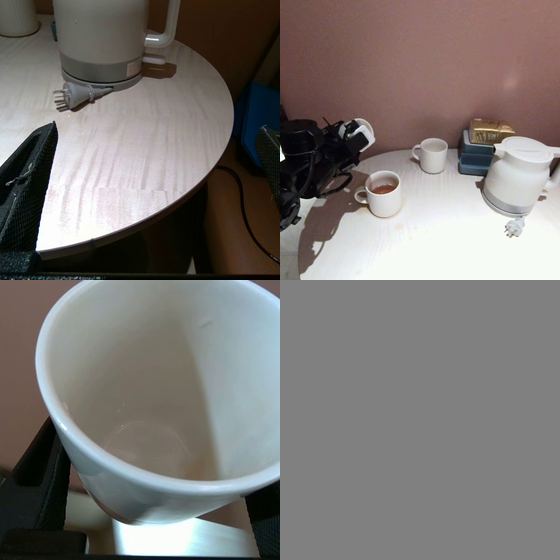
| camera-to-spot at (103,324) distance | 4.5 in |
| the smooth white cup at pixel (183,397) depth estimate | 6.2 in |
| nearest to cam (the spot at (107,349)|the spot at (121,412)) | the spot at (107,349) |
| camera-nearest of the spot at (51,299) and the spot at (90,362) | the spot at (90,362) |
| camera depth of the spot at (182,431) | 6.6 in |
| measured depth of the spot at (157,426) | 6.9 in |
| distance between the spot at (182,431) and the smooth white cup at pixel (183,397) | 0.9 in |
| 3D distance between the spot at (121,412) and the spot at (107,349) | 2.0 in |
